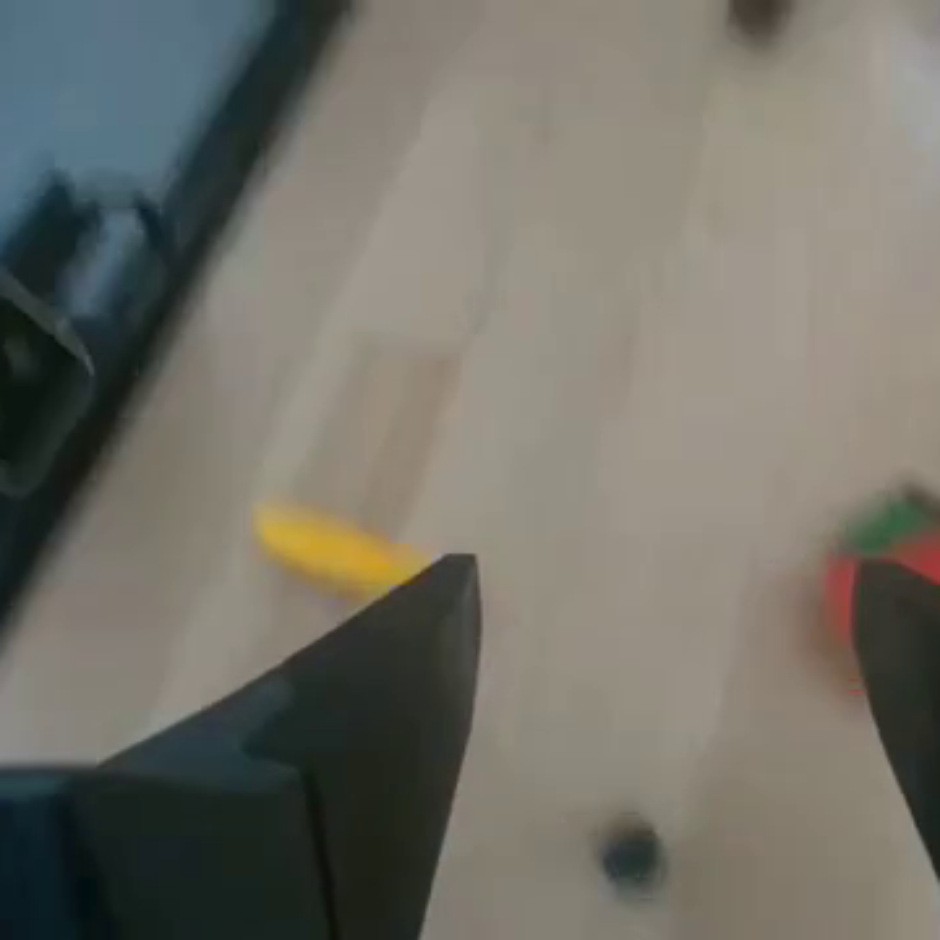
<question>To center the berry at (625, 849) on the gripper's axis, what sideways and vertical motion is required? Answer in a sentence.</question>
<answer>It's 0.4 cm to the left and 10.3 cm down.</answer>
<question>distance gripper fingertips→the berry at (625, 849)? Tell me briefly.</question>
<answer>Around 12.0 cm to the berry at (625, 849).</answer>
